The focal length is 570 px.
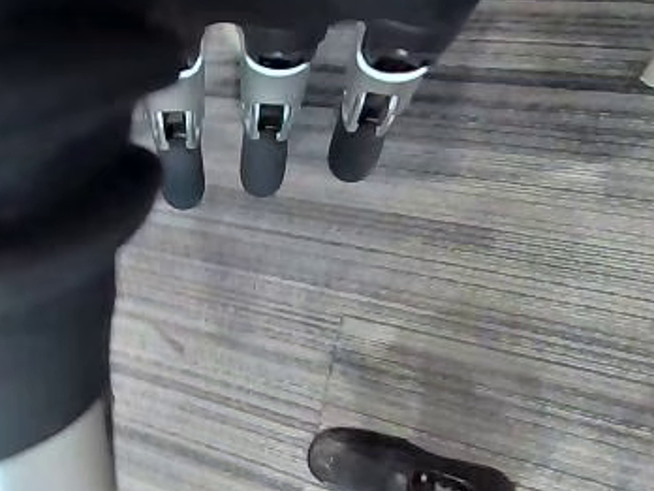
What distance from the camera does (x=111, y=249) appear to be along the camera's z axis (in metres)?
0.064

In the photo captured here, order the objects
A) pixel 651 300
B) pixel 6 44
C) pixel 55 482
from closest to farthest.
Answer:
pixel 6 44
pixel 55 482
pixel 651 300

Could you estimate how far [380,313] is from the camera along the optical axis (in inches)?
23.02

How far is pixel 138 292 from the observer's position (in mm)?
655

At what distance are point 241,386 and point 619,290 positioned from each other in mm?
376

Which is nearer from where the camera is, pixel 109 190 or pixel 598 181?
pixel 109 190

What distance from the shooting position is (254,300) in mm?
617

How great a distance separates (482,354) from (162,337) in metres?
0.346

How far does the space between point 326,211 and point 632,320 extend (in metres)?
0.291

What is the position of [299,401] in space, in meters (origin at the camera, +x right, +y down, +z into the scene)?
(-0.030, 0.165, 0.603)

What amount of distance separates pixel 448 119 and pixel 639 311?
0.239 metres

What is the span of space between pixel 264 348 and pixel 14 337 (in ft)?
1.858

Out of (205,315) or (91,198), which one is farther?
(205,315)

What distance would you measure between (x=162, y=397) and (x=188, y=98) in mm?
574

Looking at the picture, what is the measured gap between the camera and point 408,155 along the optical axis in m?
0.582

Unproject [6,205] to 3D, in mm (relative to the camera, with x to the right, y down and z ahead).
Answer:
(-31, -4, 50)

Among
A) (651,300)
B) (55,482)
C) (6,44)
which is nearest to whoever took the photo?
(6,44)

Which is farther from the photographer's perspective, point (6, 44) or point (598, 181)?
point (598, 181)

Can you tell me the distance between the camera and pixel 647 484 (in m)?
0.531

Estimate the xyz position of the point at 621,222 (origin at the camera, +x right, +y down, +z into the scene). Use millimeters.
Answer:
(256, -20, 540)

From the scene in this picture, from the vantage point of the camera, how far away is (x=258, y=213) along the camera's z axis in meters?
0.618

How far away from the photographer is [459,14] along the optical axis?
0.095 meters

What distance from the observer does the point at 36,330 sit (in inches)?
2.33
